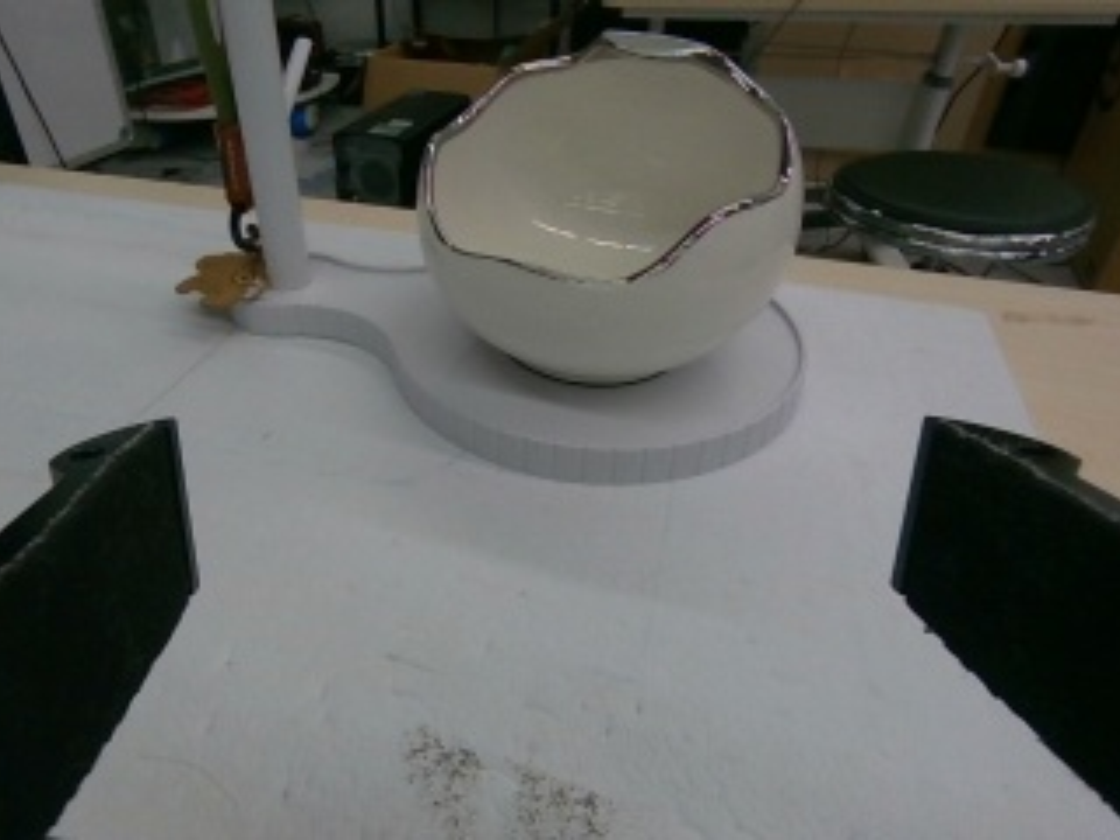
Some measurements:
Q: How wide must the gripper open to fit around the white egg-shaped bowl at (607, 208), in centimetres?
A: Maybe 12.5 centimetres.
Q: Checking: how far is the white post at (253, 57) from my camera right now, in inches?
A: 11.6 inches.
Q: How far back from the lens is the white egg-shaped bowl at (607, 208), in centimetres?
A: Approximately 31.4 centimetres.
